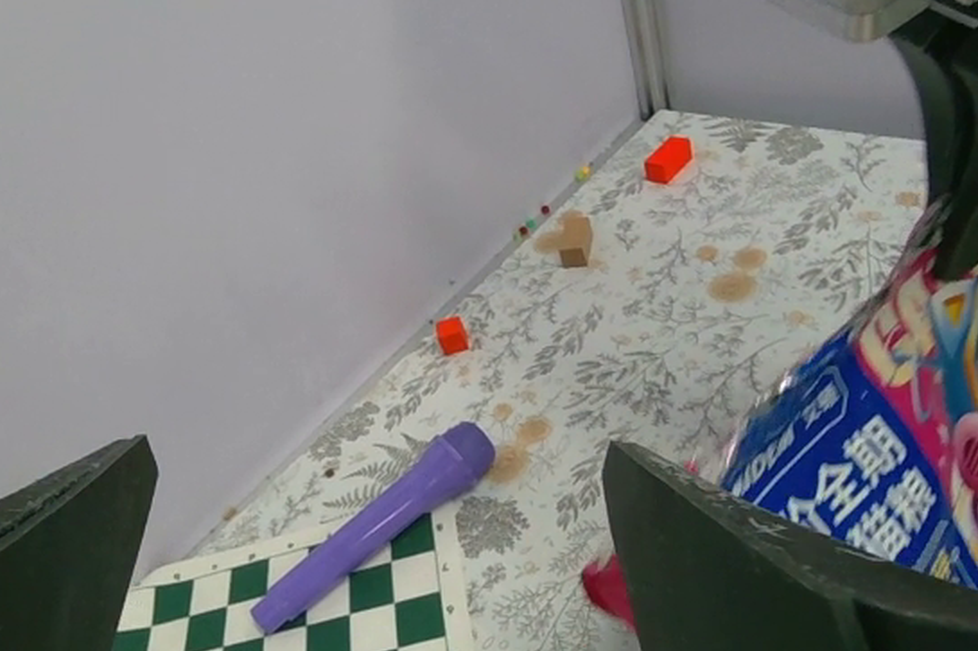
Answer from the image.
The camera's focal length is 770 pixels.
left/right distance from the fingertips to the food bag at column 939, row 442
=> 21.8 centimeters to the right
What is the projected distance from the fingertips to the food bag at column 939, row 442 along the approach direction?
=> ~8.6 centimeters
